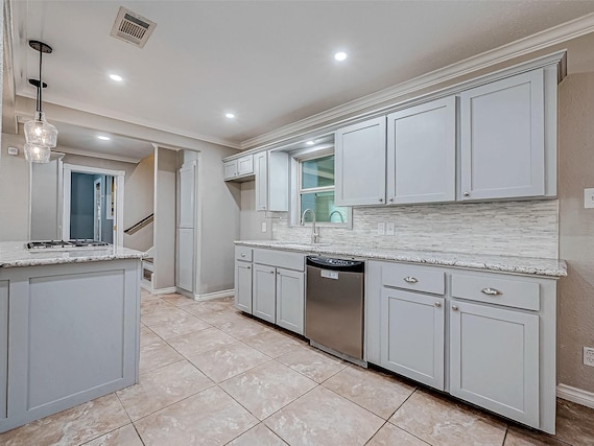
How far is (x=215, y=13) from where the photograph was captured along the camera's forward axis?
1947 millimetres

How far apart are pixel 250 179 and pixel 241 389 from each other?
3.13 m

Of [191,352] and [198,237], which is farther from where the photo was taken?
[198,237]

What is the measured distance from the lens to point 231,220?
4728 mm

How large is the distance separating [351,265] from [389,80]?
1764mm

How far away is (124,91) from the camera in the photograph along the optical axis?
305 cm

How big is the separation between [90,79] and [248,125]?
1.76m

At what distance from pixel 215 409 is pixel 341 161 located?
2266 millimetres

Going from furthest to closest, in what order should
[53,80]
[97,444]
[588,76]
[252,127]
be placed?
[252,127] → [53,80] → [588,76] → [97,444]

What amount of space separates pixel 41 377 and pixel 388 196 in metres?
2.67

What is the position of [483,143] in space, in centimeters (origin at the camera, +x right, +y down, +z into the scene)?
(130, -55, 198)

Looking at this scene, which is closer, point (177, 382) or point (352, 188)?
point (177, 382)

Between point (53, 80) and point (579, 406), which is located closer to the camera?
point (579, 406)

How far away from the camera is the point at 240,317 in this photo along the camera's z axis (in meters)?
3.61

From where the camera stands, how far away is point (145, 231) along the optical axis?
244 inches

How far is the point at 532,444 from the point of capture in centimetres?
151

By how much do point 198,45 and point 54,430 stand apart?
105 inches

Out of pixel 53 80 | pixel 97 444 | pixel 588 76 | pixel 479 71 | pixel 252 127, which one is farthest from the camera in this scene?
pixel 252 127

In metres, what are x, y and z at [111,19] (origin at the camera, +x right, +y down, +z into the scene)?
(-1.26, -1.38, 2.04)

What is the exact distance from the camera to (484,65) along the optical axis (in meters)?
2.28

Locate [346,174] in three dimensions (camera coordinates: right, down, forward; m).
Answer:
(0.48, -0.47, 2.85)

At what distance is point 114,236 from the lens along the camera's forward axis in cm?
590

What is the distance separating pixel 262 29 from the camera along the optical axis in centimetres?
209
